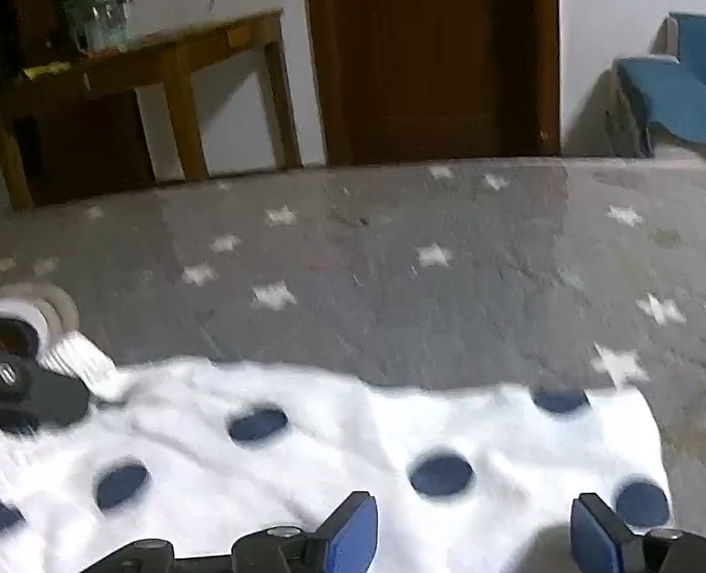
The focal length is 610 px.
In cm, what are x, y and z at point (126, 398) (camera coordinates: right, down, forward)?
(-8.6, 3.9, 21.4)

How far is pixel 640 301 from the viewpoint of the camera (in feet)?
0.945

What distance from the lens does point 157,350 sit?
32.4 cm

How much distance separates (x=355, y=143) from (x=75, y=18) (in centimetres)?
136.8

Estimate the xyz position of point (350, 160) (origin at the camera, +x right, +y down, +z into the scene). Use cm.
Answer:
(-1.9, -49.4, 236.0)

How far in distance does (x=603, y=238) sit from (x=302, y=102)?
2.048 m

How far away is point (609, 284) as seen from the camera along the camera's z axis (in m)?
0.308

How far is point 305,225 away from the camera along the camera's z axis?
43.9 centimetres

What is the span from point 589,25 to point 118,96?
6.168 ft

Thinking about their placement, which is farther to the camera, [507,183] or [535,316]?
[507,183]

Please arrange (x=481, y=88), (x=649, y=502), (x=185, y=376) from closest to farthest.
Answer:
(x=649, y=502) → (x=185, y=376) → (x=481, y=88)

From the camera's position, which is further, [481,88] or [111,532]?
[481,88]

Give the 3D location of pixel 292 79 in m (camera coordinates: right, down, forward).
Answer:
(-0.251, -0.783, 2.223)

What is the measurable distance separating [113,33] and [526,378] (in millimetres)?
2188

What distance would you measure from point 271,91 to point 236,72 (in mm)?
170

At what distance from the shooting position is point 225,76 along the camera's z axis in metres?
2.259

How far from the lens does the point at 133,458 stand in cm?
19.2

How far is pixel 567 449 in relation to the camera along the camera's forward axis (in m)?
0.178

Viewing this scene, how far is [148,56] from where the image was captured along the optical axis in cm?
147.5

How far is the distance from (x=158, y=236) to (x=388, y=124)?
206.1 centimetres

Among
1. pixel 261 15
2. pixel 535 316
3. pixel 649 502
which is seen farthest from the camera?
pixel 261 15

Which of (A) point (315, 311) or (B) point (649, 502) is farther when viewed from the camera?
(A) point (315, 311)

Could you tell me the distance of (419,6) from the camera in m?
2.166
